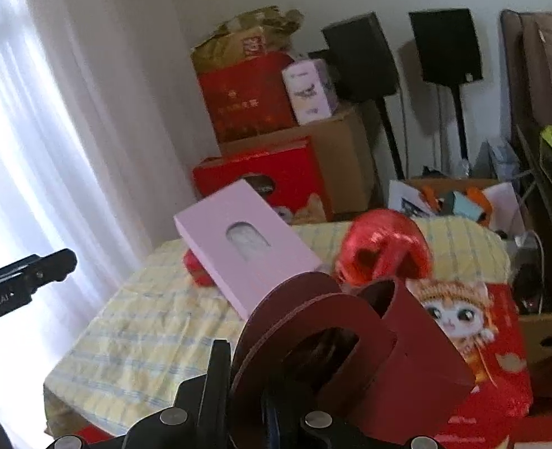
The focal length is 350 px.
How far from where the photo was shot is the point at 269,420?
75 millimetres

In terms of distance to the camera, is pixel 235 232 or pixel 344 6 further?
pixel 344 6

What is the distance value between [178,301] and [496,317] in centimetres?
42.2

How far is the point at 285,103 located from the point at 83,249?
2.025ft

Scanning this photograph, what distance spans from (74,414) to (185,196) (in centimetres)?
54.8

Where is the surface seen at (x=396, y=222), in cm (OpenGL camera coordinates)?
(12.4, 0.4, -34.2)

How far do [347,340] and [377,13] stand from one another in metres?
1.17

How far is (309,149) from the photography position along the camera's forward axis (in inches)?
32.55

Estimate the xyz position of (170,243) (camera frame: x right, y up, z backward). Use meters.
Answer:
(-0.220, -0.037, -0.699)

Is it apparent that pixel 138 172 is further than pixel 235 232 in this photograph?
Yes

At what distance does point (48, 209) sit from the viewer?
59.9cm

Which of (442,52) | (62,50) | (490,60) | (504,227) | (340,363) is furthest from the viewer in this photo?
(490,60)

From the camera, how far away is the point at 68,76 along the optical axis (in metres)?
0.56

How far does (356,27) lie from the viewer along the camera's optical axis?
760mm

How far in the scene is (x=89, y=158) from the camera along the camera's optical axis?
1.998 ft

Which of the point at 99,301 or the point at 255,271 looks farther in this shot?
the point at 99,301

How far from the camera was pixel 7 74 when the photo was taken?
0.48 m

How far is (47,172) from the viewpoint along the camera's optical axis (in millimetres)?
575

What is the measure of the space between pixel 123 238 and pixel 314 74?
60.9cm

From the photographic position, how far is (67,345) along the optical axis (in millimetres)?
667

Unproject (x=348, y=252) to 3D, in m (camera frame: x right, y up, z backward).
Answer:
(0.074, -0.028, -0.348)

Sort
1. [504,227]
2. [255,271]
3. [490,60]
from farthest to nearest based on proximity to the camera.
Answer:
[490,60], [504,227], [255,271]

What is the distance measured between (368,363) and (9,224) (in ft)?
2.30
